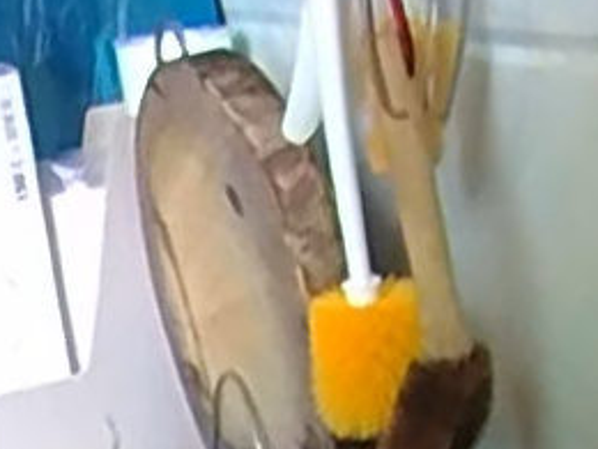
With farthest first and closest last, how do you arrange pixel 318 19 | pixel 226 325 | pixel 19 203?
pixel 19 203 → pixel 226 325 → pixel 318 19

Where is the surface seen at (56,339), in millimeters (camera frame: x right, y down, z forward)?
(-181, 85, 1080)

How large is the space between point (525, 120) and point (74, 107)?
20.75 inches

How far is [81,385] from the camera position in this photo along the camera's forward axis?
1.141 metres

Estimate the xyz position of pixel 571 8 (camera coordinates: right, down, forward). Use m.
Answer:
(0.128, -0.101, 0.660)

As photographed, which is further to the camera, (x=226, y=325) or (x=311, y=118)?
(x=226, y=325)

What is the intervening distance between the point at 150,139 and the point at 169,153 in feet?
0.116

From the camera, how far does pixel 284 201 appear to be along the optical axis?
31.54 inches

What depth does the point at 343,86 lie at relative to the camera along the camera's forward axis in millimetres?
689

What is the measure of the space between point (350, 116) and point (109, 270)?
0.482m

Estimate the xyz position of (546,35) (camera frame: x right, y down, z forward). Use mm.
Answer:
(122, -93, 695)

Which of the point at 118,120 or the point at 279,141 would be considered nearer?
the point at 279,141

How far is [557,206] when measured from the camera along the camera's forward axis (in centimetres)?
73.9

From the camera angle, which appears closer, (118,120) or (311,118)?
(311,118)

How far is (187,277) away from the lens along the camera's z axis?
3.339ft

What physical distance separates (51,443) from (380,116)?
1.866 ft

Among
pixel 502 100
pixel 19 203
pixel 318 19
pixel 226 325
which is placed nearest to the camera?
pixel 318 19

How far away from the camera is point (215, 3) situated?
1.206 meters

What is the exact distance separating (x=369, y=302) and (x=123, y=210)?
441 millimetres

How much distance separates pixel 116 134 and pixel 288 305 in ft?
1.257

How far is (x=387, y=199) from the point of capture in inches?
27.36

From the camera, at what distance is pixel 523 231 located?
0.775 m

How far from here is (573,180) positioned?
2.355 feet
